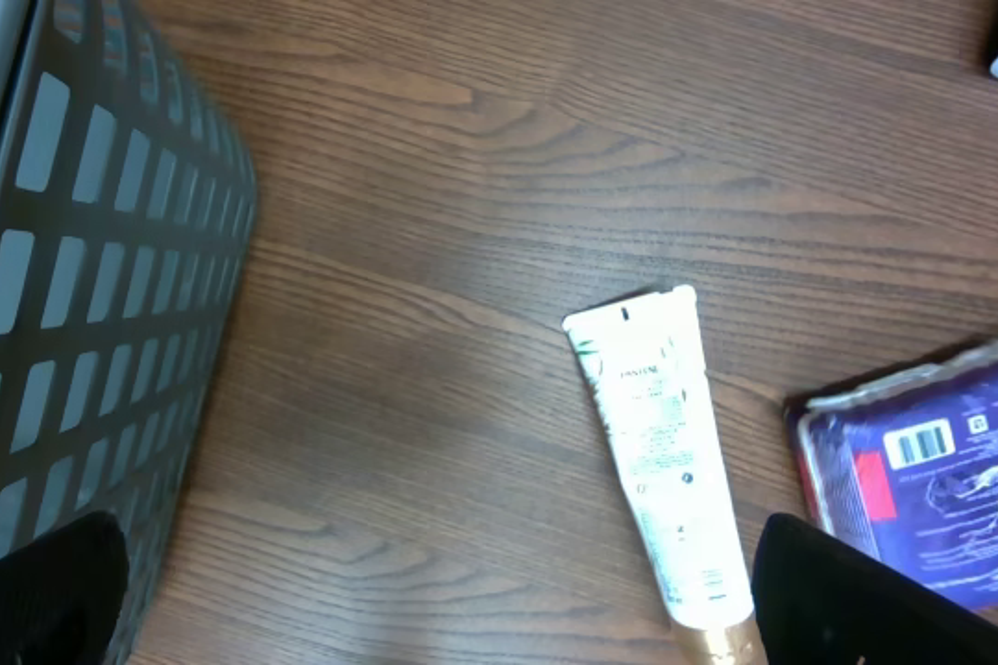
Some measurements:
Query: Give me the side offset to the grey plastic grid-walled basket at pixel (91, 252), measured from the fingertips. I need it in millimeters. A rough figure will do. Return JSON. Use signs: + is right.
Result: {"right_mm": -98}
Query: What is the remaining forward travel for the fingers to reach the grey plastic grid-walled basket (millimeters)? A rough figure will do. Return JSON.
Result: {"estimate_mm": 96}
